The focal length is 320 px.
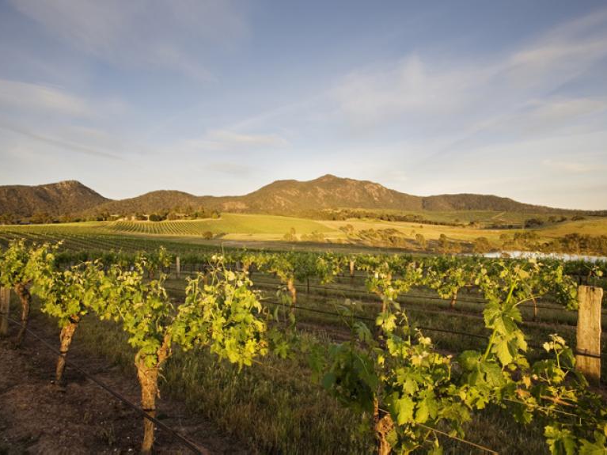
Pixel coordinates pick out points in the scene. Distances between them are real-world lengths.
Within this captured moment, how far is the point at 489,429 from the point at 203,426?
5.24m

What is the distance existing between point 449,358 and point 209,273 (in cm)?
385

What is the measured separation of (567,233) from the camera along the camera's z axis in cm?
7541

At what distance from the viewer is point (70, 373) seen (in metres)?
8.25

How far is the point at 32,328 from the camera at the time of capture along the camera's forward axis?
12123 mm

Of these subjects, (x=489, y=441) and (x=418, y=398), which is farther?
(x=489, y=441)

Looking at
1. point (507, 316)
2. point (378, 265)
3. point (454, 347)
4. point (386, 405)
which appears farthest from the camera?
point (378, 265)

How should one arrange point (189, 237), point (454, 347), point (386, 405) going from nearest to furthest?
point (386, 405) → point (454, 347) → point (189, 237)

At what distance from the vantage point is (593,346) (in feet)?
21.7

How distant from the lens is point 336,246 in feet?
246

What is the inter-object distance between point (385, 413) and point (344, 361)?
4.19ft

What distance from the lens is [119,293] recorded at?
637cm

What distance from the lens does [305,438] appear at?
538cm

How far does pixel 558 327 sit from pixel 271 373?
12004 millimetres

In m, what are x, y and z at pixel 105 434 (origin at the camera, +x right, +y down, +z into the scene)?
(-3.48, 3.66, 5.65)

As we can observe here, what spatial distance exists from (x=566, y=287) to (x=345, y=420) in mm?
13774

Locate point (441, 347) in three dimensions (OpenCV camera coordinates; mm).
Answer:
(4770, 4153, 10820)

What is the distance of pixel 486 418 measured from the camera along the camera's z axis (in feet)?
19.7

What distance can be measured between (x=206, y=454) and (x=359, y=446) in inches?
98.1

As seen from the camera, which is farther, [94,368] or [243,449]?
[94,368]

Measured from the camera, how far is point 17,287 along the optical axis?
11062mm

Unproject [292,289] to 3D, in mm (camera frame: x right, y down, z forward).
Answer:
(-599, 3403, 17385)

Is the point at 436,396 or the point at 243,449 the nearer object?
the point at 436,396
